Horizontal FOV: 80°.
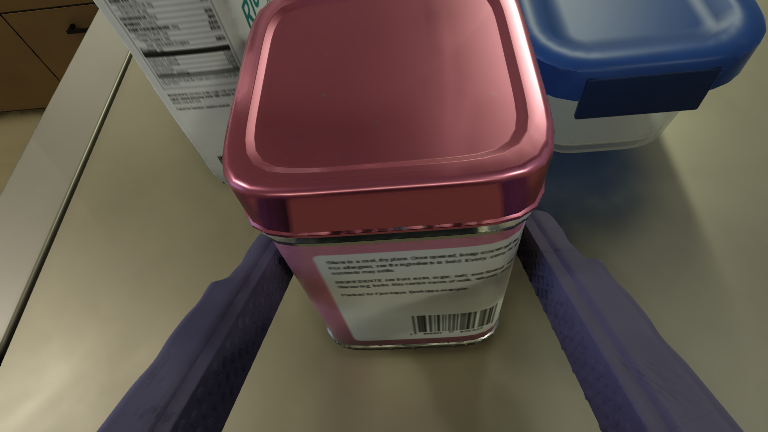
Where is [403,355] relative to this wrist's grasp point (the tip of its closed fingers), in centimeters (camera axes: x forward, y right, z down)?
(2.5, 0.1, 4.9)

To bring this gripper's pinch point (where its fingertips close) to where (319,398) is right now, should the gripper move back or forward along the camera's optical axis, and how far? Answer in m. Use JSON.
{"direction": "forward", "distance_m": 0.019}

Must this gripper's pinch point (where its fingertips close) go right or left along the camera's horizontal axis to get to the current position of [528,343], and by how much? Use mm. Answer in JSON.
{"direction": "right", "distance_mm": 52}

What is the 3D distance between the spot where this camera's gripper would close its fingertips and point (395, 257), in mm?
43

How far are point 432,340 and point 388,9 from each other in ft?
0.407

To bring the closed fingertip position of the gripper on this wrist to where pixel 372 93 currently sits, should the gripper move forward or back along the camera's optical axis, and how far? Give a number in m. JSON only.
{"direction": "back", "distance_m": 0.056}

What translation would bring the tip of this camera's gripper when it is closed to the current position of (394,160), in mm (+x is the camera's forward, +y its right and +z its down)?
(-67, -5, -21)

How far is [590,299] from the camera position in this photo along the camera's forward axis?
107 mm

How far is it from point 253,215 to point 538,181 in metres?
0.066

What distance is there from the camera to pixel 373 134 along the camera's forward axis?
0.346 ft

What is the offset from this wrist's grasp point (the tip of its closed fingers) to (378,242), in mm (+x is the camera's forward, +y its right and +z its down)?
(-52, -8, -2)

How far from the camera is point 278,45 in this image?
0.127 meters

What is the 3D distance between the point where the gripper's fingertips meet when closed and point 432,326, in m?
0.035

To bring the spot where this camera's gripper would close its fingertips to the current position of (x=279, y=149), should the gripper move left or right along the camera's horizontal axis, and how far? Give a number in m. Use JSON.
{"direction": "left", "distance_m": 0.031}

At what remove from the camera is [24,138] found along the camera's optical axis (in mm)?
1562

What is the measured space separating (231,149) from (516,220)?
7.0 centimetres

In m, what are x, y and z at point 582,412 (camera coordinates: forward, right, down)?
(0.174, 0.075, 0.074)

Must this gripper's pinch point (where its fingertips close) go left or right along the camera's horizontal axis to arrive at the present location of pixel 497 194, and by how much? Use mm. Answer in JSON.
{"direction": "right", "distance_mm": 17}

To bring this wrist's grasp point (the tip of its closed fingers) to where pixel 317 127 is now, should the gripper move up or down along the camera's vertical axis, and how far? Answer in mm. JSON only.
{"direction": "up", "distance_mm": 30}

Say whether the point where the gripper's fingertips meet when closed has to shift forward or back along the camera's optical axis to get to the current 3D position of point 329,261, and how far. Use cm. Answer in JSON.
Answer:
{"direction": "back", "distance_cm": 4.1}
